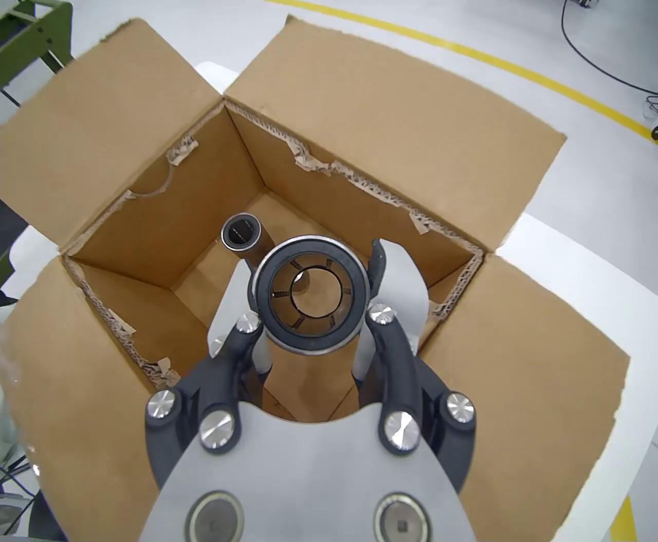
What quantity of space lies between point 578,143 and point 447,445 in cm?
170.6

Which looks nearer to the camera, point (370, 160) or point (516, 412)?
point (516, 412)

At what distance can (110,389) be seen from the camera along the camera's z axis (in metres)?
0.17

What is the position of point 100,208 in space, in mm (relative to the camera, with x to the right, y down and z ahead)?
(-213, -48, 226)

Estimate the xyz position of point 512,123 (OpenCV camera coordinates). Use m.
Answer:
(0.153, -0.108, 0.183)

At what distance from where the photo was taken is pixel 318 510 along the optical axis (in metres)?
0.04

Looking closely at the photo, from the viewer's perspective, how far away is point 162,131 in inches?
9.46

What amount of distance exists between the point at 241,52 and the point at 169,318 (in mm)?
1877

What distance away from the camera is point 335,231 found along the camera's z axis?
34.8cm

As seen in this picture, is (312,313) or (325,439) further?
(312,313)

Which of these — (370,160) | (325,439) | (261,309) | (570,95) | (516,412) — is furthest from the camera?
(570,95)

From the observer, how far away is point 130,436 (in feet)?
0.51

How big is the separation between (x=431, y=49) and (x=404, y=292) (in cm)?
189.9

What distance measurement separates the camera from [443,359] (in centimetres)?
15.5

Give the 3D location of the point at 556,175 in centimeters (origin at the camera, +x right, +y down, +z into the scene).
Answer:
(107.7, -38.1, 103.1)

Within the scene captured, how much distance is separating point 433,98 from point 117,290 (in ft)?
1.14

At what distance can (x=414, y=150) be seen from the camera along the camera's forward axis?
0.20 meters

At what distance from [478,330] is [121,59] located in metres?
0.40

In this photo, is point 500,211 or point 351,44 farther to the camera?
point 351,44

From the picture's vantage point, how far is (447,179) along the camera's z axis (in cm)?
18.6

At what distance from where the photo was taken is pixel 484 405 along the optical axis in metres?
0.14

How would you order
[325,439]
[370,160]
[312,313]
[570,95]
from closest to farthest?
[325,439] < [370,160] < [312,313] < [570,95]

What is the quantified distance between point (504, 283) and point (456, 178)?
3.35 inches
